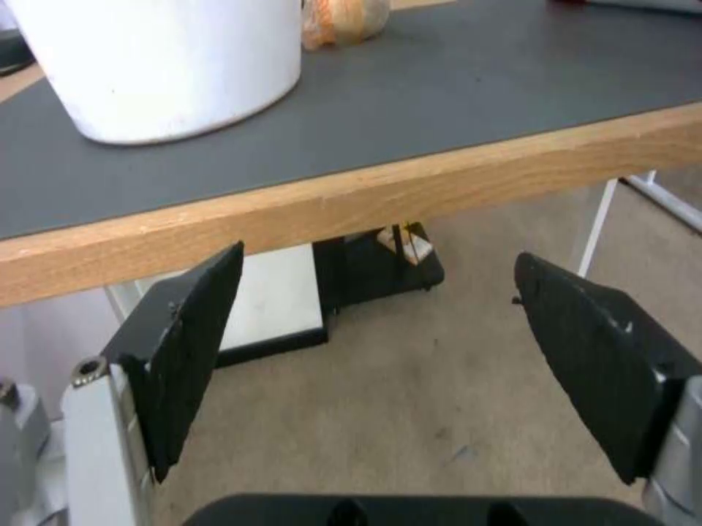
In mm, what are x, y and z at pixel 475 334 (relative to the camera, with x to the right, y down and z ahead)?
(386, 159, 1117)

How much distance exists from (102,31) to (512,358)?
1083mm

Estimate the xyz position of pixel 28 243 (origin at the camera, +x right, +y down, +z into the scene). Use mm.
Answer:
(-178, -9, 194)

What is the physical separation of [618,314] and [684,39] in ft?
1.17

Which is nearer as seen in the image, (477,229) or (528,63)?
(528,63)

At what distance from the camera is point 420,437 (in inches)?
36.16

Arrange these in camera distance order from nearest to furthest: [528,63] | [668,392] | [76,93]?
[668,392]
[76,93]
[528,63]

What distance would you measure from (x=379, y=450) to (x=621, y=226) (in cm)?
119.9

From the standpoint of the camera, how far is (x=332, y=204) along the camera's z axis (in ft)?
0.67

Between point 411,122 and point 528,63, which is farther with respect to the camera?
point 528,63

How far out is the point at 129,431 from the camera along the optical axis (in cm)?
7.2

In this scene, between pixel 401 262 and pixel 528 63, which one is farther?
pixel 401 262

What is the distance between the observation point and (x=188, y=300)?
3.70 inches

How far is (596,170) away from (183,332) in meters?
0.24

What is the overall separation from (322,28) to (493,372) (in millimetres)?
878

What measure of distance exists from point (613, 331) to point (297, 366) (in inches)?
42.43

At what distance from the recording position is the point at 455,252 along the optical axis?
4.545 feet

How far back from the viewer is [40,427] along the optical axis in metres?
0.07

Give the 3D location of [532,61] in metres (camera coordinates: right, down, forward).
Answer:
(0.158, -0.134, 0.310)

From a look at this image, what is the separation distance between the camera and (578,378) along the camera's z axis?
0.09 metres

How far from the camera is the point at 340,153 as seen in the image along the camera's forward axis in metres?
0.23

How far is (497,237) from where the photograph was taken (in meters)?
1.43

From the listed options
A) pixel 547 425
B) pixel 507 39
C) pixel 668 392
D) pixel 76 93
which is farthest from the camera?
pixel 547 425
